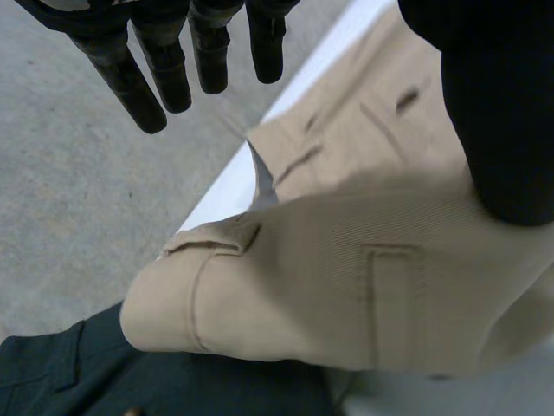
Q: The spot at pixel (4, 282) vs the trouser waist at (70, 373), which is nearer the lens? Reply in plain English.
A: The nearer one is the trouser waist at (70, 373).
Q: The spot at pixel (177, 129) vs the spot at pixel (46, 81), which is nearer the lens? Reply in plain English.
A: The nearer one is the spot at pixel (46, 81).
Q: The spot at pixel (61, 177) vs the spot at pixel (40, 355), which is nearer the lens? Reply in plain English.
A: The nearer one is the spot at pixel (40, 355).
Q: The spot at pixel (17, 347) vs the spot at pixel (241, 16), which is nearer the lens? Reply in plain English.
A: The nearer one is the spot at pixel (17, 347).
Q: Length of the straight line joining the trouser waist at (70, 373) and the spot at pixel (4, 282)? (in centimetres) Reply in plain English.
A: Best guess: 38.2 centimeters.
